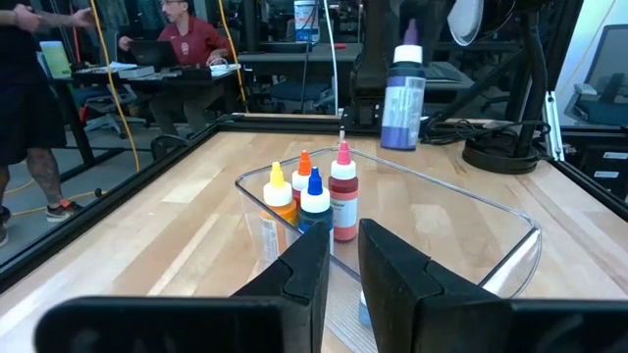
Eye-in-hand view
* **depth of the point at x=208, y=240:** 391mm
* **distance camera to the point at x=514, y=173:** 551mm
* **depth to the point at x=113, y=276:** 334mm
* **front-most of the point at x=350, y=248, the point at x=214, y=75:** the point at x=350, y=248
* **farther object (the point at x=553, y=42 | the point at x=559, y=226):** the point at x=553, y=42
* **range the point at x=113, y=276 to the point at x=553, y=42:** 774mm
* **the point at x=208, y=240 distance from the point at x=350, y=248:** 174mm
